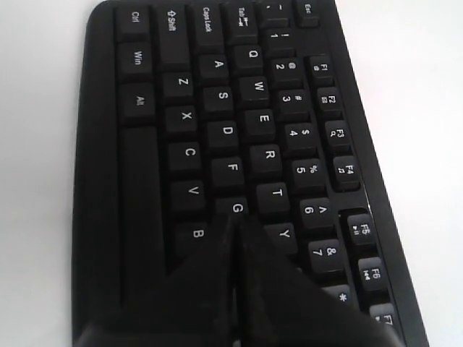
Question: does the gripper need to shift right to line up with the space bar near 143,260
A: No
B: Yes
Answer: A

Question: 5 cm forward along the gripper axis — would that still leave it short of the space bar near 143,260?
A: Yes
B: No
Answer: B

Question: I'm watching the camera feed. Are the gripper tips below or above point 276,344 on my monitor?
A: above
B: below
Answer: A

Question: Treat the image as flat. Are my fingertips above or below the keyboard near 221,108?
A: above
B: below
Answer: B

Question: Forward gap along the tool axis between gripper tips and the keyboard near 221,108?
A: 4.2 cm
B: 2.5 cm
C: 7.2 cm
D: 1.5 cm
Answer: C

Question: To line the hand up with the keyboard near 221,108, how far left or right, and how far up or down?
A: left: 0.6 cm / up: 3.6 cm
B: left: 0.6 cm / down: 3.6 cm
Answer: A

